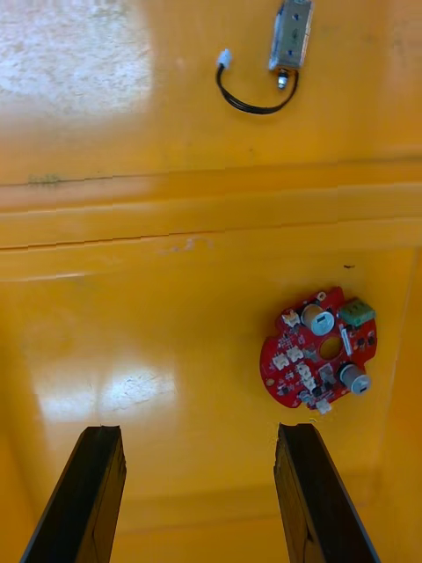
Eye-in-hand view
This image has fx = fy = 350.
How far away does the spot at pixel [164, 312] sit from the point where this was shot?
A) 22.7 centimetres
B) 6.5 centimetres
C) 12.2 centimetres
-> A) 22.7 centimetres
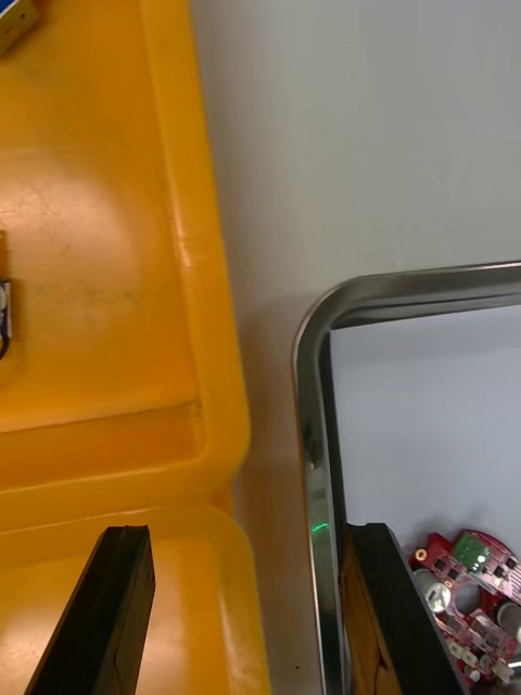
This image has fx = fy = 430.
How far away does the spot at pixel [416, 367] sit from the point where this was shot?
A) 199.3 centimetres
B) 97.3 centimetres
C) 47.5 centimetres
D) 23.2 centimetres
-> D) 23.2 centimetres
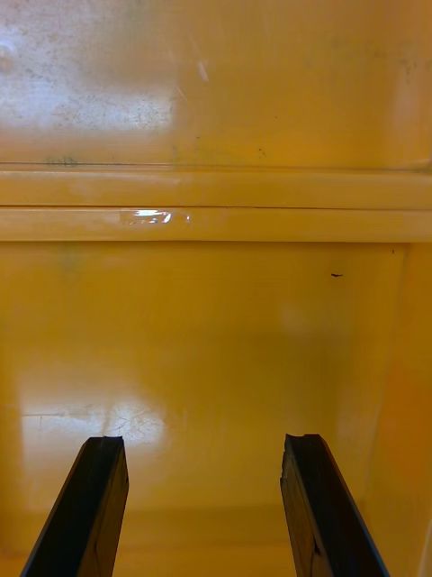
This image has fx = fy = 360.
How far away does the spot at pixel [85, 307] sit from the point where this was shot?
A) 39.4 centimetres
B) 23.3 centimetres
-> B) 23.3 centimetres
